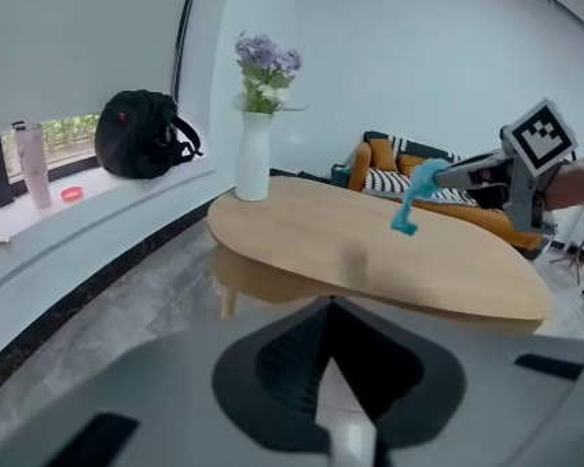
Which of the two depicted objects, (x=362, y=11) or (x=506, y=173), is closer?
(x=506, y=173)

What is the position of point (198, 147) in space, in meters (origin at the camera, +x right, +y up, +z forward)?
(-0.489, 0.420, 0.978)

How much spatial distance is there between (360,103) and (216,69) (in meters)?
1.274

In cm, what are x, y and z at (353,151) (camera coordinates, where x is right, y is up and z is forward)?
(57.6, 77.1, 179.6)

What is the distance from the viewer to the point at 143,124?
0.625 metres

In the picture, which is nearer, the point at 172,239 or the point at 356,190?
the point at 172,239

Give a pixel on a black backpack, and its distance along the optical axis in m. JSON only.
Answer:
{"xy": [142, 136], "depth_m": 0.644}

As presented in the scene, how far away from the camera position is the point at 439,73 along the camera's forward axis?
117.1cm

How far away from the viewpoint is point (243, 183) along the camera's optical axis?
55.6 centimetres

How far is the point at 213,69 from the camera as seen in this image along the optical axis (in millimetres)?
846

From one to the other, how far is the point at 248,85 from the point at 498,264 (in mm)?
835

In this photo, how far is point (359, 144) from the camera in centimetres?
162.4

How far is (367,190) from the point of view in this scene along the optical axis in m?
1.269

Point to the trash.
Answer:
(410, 201)

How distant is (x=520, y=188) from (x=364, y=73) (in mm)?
1870

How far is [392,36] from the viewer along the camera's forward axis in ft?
3.748

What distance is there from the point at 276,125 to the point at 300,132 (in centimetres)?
23.9

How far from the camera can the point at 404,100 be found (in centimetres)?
140.8

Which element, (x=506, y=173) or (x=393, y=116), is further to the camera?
(x=393, y=116)
